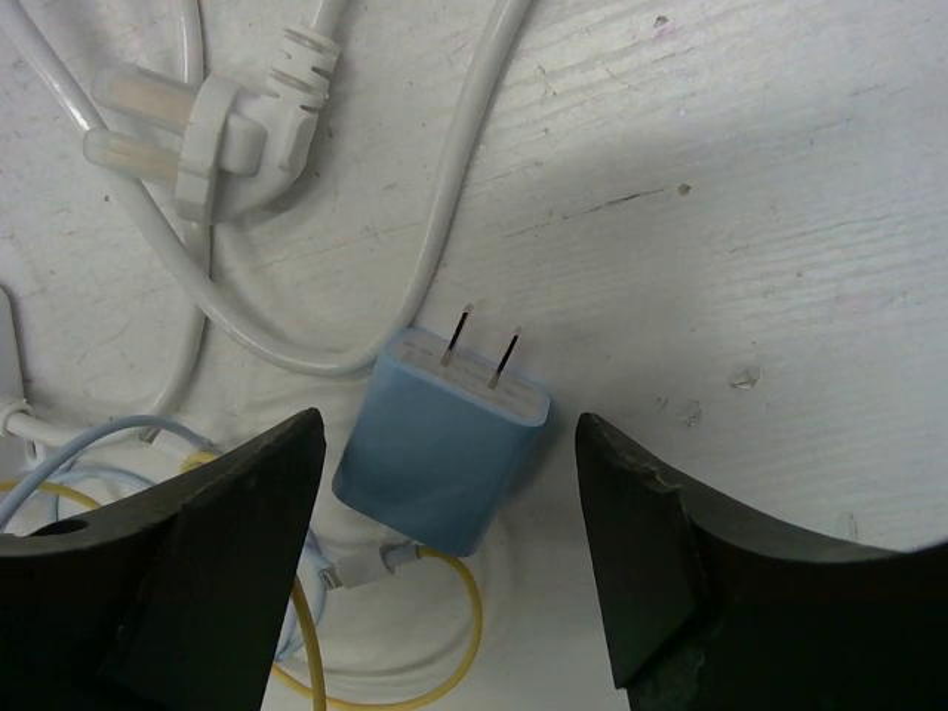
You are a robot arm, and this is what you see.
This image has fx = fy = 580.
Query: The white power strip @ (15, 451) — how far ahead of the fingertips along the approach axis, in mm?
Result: 18 millimeters
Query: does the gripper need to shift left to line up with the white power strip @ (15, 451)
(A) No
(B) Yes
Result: B
